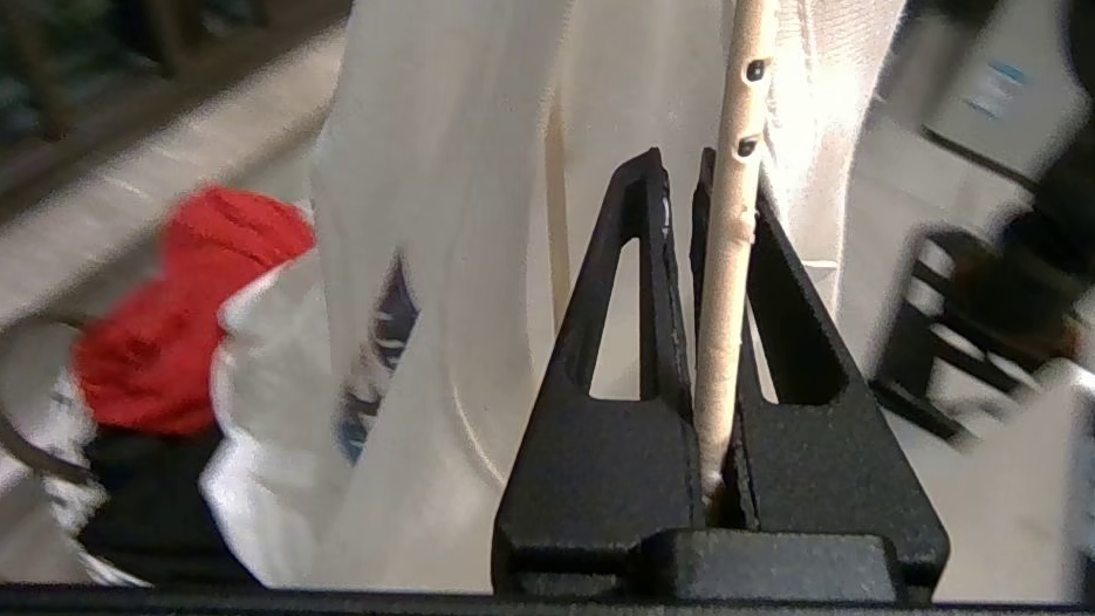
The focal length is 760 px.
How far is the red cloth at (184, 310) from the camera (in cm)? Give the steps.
True size ~ 20.8 cm
Edges: (119, 426), (252, 193)
Size in the image = sqrt((252 - 119)**2 + (426 - 193)**2) = 268 px
Depth = focal length * true size / size in the image = 760 * 20.8 / 268 = 59.0 cm
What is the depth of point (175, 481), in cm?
53.2
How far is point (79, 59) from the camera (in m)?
0.77
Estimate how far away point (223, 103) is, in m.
0.86
